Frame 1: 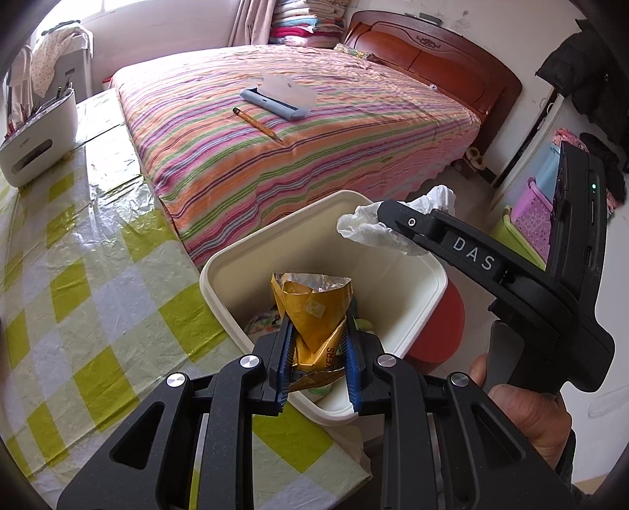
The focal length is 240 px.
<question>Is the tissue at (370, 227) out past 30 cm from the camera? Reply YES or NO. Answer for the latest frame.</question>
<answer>NO</answer>
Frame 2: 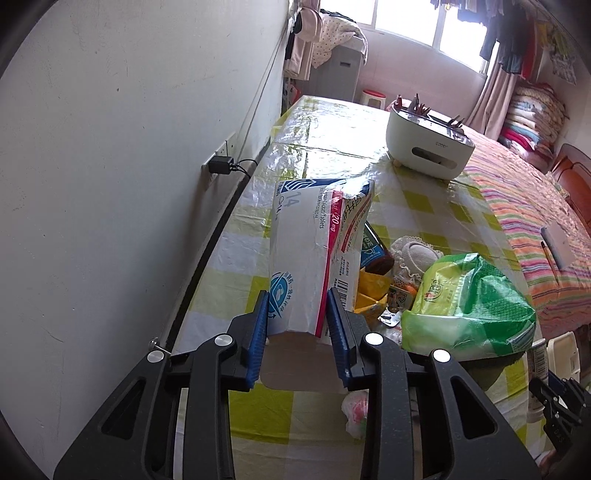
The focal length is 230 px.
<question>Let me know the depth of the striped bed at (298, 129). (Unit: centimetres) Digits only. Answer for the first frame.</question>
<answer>36.7</answer>
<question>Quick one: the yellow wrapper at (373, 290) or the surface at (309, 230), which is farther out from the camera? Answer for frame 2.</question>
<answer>yellow wrapper at (373, 290)</answer>
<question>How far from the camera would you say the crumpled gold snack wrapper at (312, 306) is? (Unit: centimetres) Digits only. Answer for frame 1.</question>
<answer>9.5</answer>
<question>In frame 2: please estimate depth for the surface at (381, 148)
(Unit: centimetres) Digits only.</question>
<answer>51.0</answer>
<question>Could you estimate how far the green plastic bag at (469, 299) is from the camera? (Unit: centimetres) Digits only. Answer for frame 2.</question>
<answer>13.8</answer>
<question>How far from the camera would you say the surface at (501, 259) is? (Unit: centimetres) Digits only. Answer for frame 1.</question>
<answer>7.5</answer>
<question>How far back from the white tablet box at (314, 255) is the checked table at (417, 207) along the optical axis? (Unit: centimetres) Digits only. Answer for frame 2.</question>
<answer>24.0</answer>
